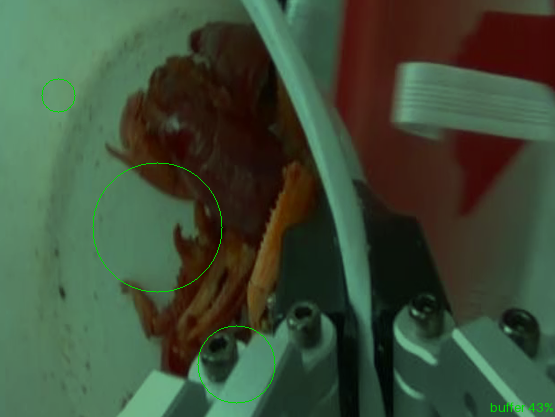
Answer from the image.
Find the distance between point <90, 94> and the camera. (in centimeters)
about 23.2 cm
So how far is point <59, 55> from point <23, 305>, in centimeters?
about 10.3 cm
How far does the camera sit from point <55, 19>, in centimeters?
about 21.6 cm
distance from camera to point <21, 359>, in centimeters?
about 24.5 cm
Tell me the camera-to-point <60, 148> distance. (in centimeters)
about 24.1 cm
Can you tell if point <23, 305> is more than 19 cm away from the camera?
yes
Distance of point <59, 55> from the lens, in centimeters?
about 22.5 cm
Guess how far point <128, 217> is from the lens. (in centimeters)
about 23.2 cm
